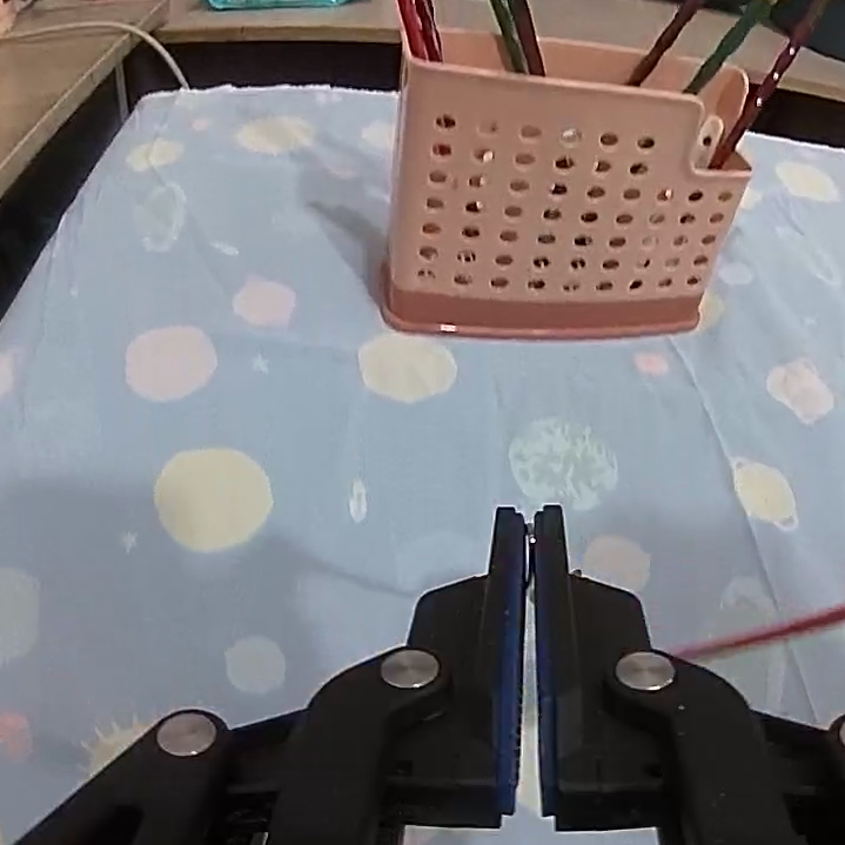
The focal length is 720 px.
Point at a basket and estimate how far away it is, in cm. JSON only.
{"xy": [550, 209], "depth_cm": 34.5}
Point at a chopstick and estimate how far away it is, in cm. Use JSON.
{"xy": [693, 2], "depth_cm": 34.5}
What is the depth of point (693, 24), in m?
0.836
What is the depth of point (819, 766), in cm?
6.5
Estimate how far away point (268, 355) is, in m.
0.348
